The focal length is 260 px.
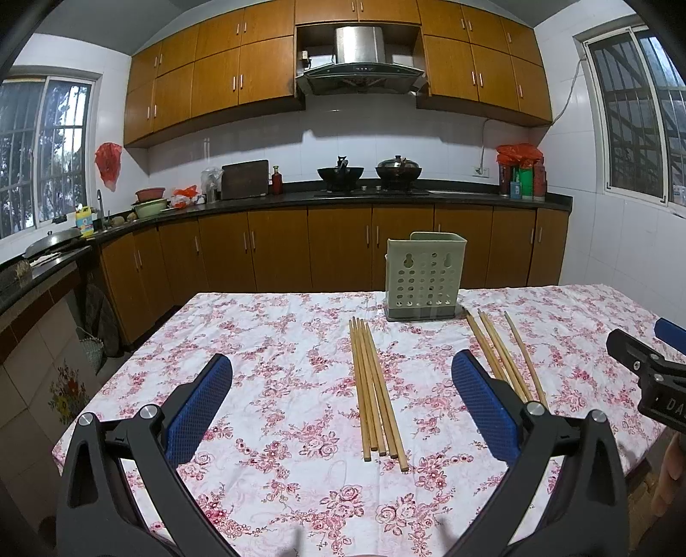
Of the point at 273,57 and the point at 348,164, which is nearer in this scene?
the point at 273,57

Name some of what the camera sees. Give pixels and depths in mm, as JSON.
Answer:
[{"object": "steel range hood", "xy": [359, 59], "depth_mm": 1386}, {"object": "black stone countertop", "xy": [454, 196], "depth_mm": 1493}]

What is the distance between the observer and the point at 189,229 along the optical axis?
1584 mm

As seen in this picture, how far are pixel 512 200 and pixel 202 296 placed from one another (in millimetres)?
1862

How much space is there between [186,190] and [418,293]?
2.262 metres

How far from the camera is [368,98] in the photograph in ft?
5.759

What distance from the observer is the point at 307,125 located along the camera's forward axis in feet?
6.068

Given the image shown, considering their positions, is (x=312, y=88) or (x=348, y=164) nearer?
(x=312, y=88)

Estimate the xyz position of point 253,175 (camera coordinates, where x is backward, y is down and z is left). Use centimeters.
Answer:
(-194.7, -82.9, 72.1)

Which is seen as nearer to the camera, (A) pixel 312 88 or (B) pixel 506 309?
(B) pixel 506 309

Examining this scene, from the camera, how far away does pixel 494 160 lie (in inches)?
73.16

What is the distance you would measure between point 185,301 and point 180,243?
1.528 ft

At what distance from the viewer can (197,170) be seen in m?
1.974

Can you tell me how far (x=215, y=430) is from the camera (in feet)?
0.767

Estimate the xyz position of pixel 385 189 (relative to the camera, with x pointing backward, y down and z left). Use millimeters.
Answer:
(-1733, -609, -298)

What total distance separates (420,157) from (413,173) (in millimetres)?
421

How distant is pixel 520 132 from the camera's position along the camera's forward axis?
1.736m

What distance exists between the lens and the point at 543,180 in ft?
5.328
